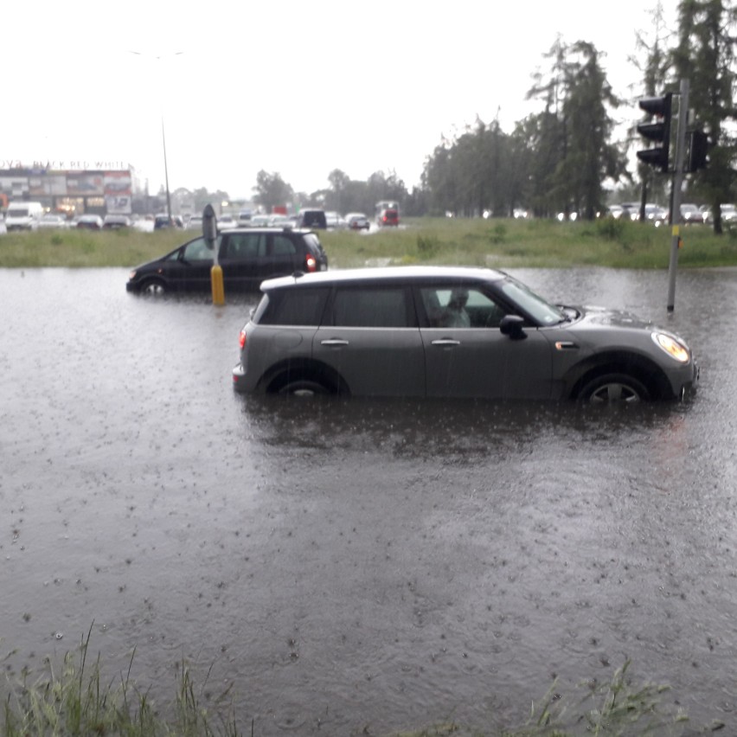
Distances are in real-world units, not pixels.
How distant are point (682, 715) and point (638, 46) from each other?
4839cm

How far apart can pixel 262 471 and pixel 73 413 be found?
3.43 meters

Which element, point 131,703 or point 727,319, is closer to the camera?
point 131,703

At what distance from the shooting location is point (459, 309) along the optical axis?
9.25 meters

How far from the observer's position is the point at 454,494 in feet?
22.1

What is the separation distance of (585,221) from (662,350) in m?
48.1

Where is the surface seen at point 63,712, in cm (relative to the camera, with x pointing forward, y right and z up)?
(372, -123, -138)

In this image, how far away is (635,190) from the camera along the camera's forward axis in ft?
185

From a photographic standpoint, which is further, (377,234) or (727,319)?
(377,234)

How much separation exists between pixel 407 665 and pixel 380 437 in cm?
429

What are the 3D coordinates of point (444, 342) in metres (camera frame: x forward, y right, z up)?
(9.18, 0.75, 0.26)

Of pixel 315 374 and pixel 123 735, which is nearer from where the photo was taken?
pixel 123 735

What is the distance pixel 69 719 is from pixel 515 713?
70.8 inches

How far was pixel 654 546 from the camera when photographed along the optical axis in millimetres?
5625

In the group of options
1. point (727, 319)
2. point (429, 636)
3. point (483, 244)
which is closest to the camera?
point (429, 636)

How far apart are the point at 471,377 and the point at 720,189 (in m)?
29.7

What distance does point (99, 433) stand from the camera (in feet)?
29.7

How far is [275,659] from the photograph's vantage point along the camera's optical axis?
4352 millimetres

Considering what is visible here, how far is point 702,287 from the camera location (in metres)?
22.0

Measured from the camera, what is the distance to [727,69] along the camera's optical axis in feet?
120

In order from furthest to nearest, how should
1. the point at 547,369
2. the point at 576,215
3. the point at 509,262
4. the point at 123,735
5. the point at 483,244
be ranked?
the point at 576,215
the point at 483,244
the point at 509,262
the point at 547,369
the point at 123,735

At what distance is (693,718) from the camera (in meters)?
3.77

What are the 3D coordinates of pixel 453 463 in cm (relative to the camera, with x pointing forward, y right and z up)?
(761, 70, -78)
